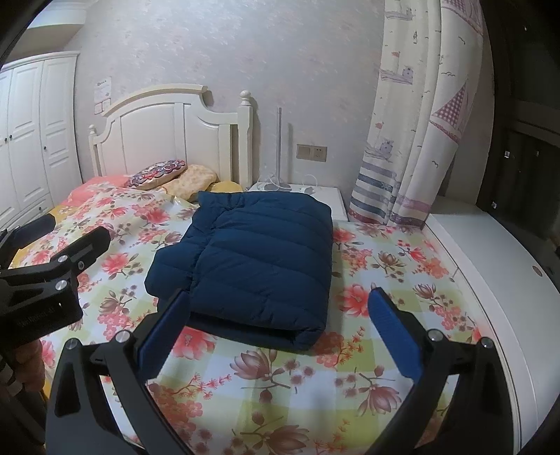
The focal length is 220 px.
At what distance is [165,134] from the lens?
120.0 centimetres

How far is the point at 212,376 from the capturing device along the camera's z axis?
0.225m

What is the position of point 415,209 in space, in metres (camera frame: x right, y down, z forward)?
(0.394, -0.063, 0.531)

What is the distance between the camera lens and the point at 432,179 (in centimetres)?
46.0

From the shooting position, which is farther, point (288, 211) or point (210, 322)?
point (288, 211)

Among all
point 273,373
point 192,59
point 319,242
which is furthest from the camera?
point 192,59

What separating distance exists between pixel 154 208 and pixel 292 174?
872 millimetres

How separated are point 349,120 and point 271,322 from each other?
1165 mm

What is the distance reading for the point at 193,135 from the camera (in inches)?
46.61

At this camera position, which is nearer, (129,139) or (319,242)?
(319,242)

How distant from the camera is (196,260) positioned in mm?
269

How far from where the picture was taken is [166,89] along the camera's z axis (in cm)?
101.8

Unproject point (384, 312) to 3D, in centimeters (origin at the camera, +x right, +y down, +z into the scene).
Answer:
(5.2, 4.0, 9.1)

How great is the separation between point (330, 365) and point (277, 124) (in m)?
1.168

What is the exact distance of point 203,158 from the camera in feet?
4.123

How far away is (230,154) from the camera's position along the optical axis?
3.981ft

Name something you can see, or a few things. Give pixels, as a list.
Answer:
- white ledge (490, 266)

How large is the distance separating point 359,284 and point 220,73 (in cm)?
131.9
